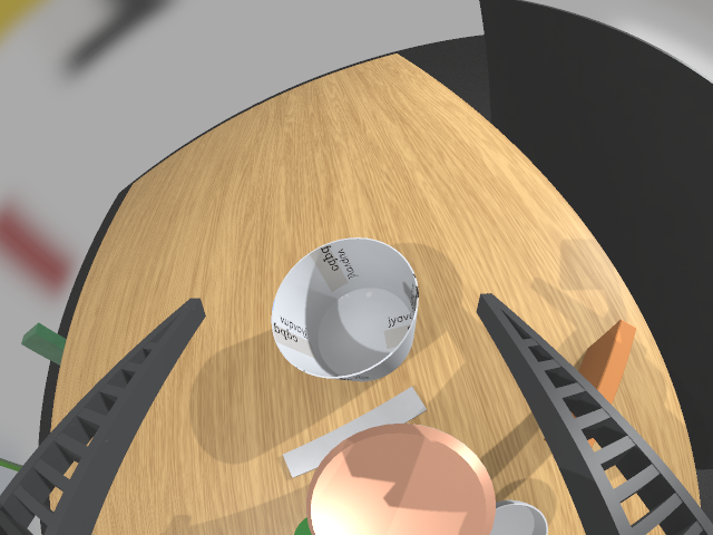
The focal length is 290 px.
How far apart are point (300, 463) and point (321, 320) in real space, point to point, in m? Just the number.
0.13
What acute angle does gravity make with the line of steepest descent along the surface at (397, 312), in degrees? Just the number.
90
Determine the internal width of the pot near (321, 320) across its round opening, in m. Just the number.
0.10
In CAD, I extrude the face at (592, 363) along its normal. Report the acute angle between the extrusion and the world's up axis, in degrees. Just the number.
90
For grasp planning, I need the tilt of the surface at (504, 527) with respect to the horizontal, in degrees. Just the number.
0
